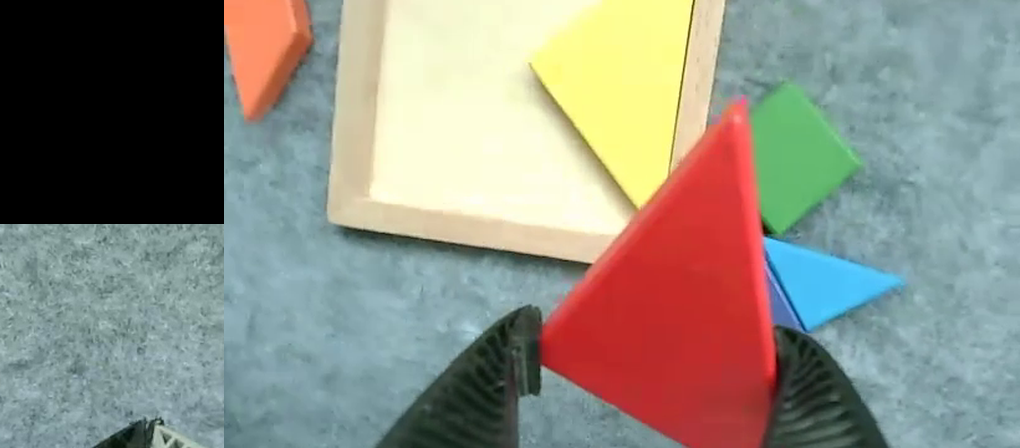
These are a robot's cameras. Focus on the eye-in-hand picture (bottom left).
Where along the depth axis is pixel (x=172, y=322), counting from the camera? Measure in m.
Roughly 0.13m.
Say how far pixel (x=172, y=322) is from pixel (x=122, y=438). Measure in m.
Roughly 0.03m.
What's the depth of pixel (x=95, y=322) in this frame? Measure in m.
Roughly 0.14m.
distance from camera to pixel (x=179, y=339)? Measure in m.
Roughly 0.13m.
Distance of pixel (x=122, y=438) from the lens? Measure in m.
Roughly 0.12m.
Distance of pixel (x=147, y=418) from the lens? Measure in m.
Roughly 0.13m.
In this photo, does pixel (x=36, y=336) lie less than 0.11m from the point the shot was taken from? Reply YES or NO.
NO.
